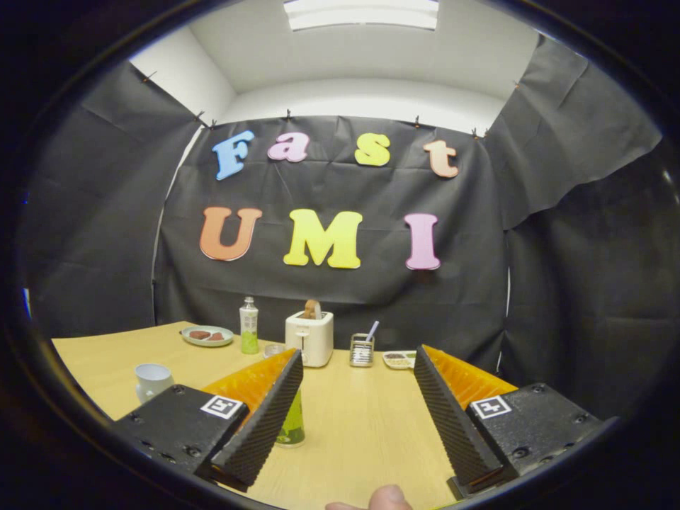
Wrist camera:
Roughly how far is the spot at pixel x=413, y=103 from the spot at pixel x=272, y=173 in the actual scene? Measure in m.
Close to 1.127 metres.

0.7 metres: is the spot at pixel x=272, y=173 farther than that from the camera? (Y/N)
Y

Is the spot at pixel x=372, y=191 in excess of 0.8 metres from the lens? (Y/N)
Y

Which is farther out, the spot at pixel x=434, y=170 or the spot at pixel x=413, y=103?
The spot at pixel x=413, y=103 is more distant.

Could you estimate how far the spot at pixel x=195, y=134 is from the camera? Measure in m.
I'd say 1.135 metres.

